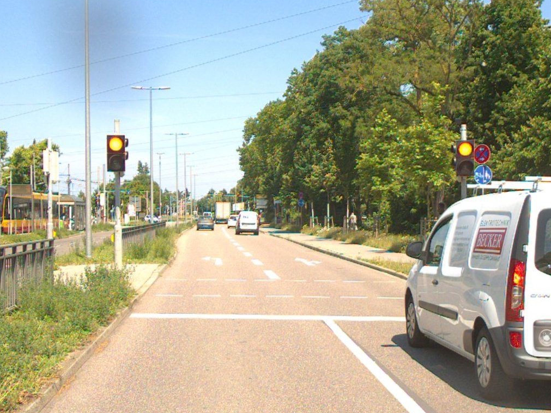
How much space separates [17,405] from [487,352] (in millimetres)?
3968

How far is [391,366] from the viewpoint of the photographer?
8.96m

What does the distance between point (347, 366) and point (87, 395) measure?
283 centimetres

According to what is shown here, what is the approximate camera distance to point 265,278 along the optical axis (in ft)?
69.2

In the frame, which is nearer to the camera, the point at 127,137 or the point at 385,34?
the point at 127,137

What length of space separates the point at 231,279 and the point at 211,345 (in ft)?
33.8

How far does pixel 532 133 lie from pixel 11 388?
3806 cm

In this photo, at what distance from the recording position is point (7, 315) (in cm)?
1117

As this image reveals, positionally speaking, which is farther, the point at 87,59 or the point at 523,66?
the point at 523,66

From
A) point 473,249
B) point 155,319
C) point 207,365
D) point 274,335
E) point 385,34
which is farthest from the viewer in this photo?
point 385,34

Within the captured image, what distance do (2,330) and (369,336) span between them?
178 inches

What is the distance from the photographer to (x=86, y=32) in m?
26.2

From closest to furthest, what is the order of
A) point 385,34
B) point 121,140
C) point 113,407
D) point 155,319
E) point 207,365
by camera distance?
point 113,407, point 207,365, point 155,319, point 121,140, point 385,34

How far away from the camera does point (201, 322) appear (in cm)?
1258

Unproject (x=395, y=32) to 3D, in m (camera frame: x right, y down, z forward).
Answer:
(6.68, -9.22, 49.15)

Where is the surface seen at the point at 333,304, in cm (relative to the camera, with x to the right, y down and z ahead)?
(101, 163, 1542)

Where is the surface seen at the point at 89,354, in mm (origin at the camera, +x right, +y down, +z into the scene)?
(-1964, 1486, 9212)

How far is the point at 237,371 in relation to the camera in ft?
28.4

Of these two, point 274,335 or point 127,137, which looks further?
point 127,137

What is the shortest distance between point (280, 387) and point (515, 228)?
8.14ft

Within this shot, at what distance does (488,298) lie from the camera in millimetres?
7611

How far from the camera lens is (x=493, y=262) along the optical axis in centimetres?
771

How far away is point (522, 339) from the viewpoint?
7086 millimetres
